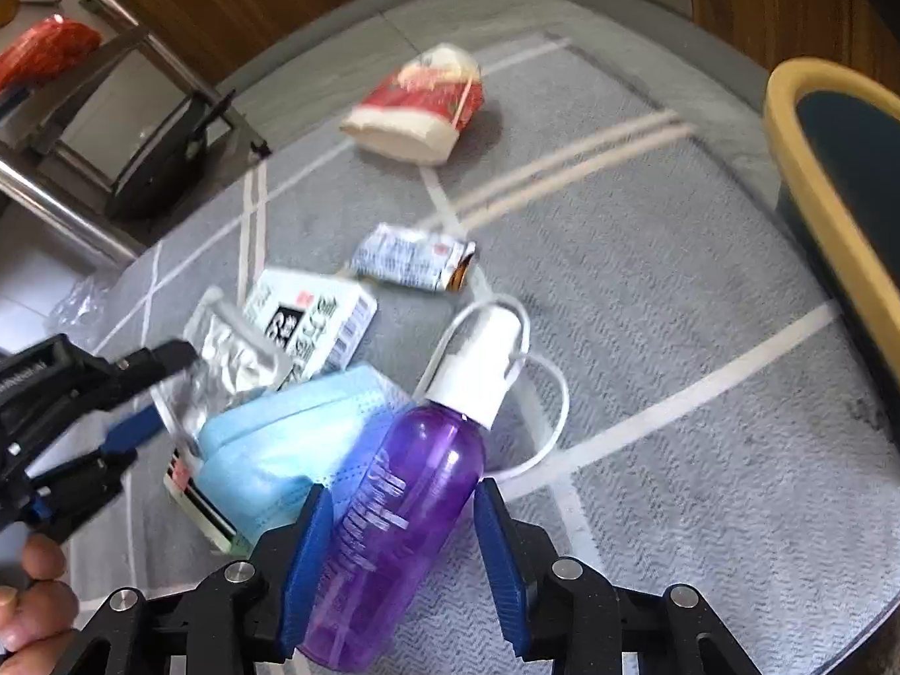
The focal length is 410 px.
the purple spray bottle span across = 2.9cm
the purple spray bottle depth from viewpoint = 11.1cm
